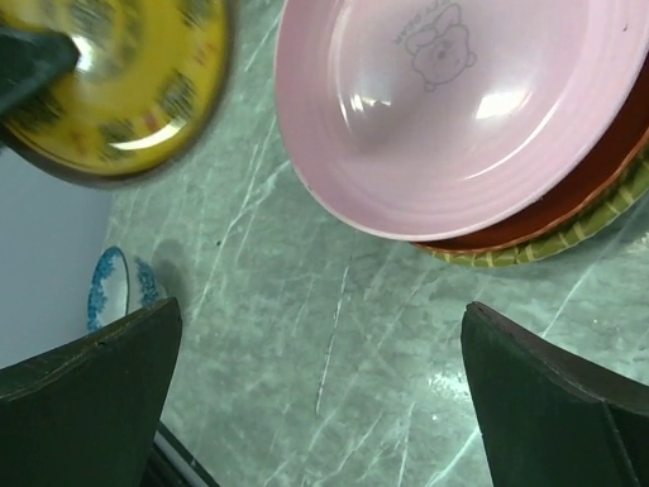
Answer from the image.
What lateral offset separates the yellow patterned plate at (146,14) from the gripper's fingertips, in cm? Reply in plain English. In the left-right direction, the yellow patterned plate at (146,14) is displaced from the claw by 8 centimetres left.
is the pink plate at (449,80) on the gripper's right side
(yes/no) Yes
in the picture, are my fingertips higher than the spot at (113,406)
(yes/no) Yes.
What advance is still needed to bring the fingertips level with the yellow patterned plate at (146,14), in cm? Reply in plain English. The remaining forward travel before the fingers are even with the yellow patterned plate at (146,14) is 13 centimetres.
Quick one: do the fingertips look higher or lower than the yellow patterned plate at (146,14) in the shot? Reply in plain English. The fingertips are lower in the shot.
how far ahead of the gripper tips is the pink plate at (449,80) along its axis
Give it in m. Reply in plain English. The along-axis distance from the fingertips to the pink plate at (449,80) works out to 0.15 metres.
